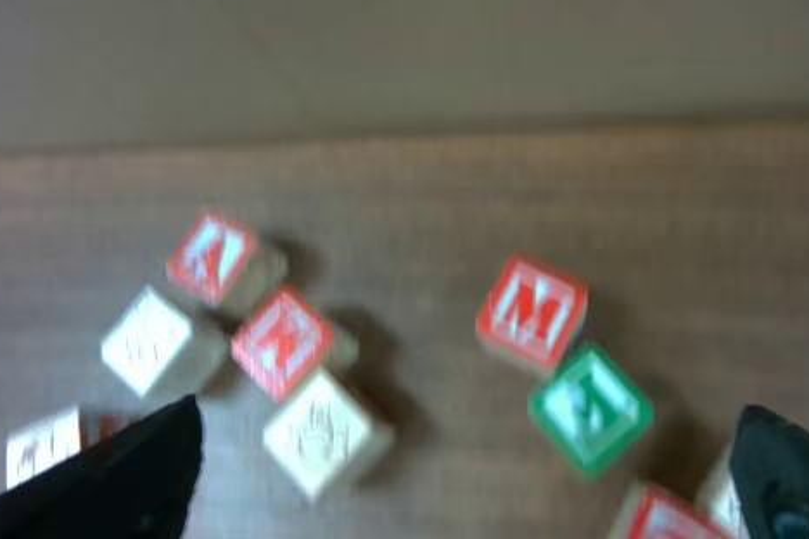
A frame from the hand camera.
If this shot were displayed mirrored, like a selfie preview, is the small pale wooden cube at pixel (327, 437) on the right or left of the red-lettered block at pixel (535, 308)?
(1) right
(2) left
1
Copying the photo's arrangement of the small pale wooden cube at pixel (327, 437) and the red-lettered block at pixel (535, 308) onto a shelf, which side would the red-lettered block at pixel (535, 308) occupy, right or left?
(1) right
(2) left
1
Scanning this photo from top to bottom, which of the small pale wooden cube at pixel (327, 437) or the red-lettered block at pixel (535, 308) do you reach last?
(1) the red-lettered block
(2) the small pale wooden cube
2
